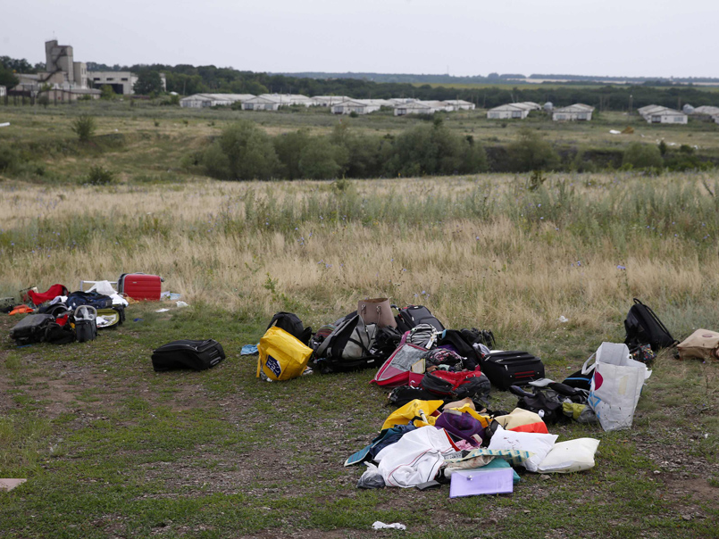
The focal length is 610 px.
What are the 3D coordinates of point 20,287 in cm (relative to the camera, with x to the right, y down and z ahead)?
(-567, 31, 1026)

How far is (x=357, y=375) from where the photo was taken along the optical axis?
6.38 metres

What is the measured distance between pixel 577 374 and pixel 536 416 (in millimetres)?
1177

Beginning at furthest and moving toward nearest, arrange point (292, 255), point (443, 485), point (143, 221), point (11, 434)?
point (143, 221)
point (292, 255)
point (11, 434)
point (443, 485)

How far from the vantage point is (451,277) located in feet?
30.1

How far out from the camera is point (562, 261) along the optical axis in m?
9.68

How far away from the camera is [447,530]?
3326mm

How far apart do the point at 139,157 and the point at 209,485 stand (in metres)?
60.8

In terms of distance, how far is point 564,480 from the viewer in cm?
388

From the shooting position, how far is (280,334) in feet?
21.0

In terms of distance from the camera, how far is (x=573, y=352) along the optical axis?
6.57 m

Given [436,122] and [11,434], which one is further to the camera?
[436,122]

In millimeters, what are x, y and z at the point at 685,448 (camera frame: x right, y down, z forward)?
(2263, 1243, 4230)

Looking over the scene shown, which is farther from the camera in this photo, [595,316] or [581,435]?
[595,316]

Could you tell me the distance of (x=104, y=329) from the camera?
27.4 ft

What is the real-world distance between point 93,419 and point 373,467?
276 cm

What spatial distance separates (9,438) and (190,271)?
598 cm

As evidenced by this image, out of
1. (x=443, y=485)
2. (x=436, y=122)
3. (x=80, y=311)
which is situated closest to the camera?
(x=443, y=485)

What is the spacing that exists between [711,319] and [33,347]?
809cm

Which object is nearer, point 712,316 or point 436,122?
point 712,316

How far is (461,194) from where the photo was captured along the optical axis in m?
18.8

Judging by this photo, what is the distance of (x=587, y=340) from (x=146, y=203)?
18615 millimetres

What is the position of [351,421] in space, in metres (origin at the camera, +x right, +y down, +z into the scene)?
(-0.07, 1.29, 5.18)
